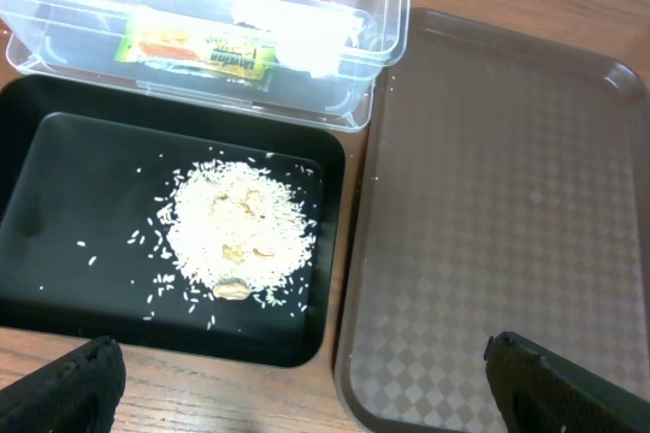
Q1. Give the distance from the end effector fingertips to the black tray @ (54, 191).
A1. 0.303 metres

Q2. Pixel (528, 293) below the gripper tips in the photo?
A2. no

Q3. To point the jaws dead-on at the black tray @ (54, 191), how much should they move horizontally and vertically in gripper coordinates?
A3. left by 0.202 metres, down by 0.048 metres

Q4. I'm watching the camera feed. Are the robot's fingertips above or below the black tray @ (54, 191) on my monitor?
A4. below

